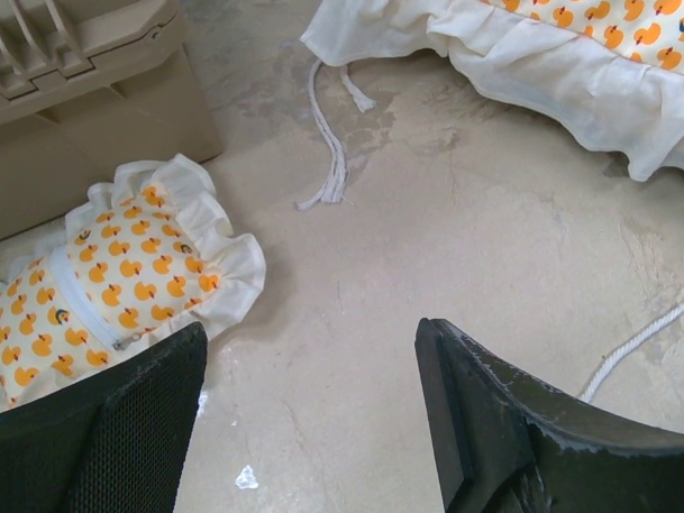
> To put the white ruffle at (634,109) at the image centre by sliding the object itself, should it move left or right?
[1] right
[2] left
[2]
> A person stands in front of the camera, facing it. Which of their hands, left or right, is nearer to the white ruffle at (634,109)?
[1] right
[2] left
[2]
